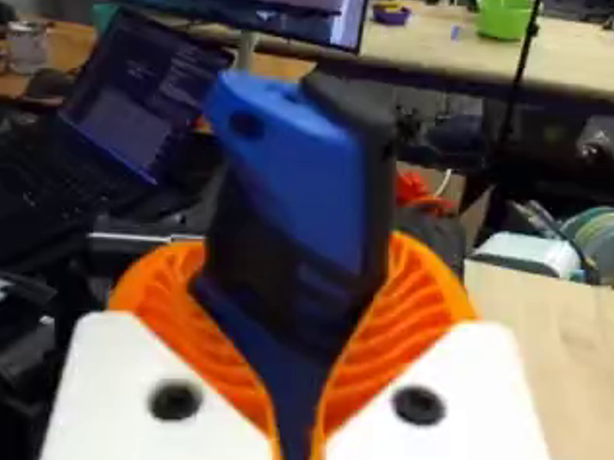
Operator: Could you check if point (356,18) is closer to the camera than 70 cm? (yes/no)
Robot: no
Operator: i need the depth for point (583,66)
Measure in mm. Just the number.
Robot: 2612
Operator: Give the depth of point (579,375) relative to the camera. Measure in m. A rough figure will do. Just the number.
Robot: 0.76
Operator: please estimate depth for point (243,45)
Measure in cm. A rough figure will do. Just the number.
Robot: 187
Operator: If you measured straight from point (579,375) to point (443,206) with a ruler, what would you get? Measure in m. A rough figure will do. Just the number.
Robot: 0.53
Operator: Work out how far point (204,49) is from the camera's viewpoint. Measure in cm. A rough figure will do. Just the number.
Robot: 105
